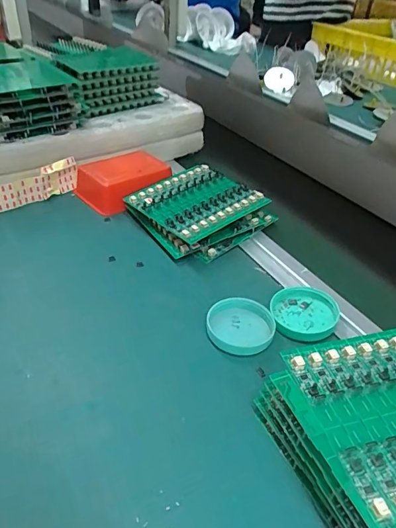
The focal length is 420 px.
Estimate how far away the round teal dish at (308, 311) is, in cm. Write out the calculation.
Opposite edges: (270, 311), (340, 311)
Actual span ≈ 7.0 cm
Apparent span = 340 - 270 = 70 px
Depth = focal length * actual span / apparent span = 420 * 7.0 / 70 = 42.0 cm
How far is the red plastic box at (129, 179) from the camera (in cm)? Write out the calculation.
Opposite edges: (74, 194), (171, 170)
Actual span ≈ 14.3 cm
Apparent span = sqrt((171 - 74)^2 + (194 - 170)^2) = 100 px
Depth = focal length * actual span / apparent span = 420 * 14.3 / 100 = 60.1 cm
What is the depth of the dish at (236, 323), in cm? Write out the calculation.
Opposite edges: (206, 326), (275, 326)
Actual span ≈ 6.6 cm
Apparent span = 275 - 206 = 69 px
Depth = focal length * actual span / apparent span = 420 * 6.6 / 69 = 40.2 cm
